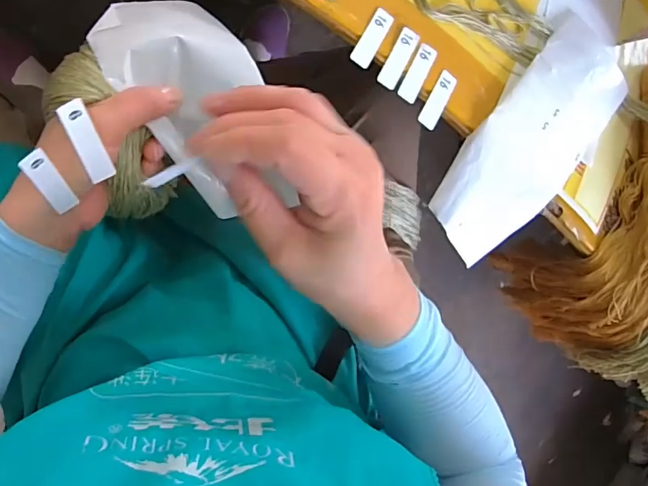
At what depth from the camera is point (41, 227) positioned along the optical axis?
0.271 m

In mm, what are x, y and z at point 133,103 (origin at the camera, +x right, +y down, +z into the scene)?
(-110, -82, 277)

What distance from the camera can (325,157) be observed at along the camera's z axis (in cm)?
22.5

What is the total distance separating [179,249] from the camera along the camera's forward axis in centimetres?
51.8

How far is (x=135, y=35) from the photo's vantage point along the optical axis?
291mm

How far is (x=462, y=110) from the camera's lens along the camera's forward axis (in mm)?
391

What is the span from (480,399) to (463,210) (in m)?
0.151

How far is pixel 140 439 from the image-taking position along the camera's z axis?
0.234 metres

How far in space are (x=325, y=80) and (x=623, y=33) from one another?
35.3 centimetres

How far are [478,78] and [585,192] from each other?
0.158 m

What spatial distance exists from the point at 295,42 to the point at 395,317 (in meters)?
0.791

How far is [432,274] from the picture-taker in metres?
1.177

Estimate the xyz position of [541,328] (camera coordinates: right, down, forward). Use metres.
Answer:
(0.283, 0.108, 0.603)

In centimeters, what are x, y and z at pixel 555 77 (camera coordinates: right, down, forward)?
(21.1, -13.3, 39.7)

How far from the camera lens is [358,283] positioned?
264 mm

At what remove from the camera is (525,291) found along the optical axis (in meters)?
0.600
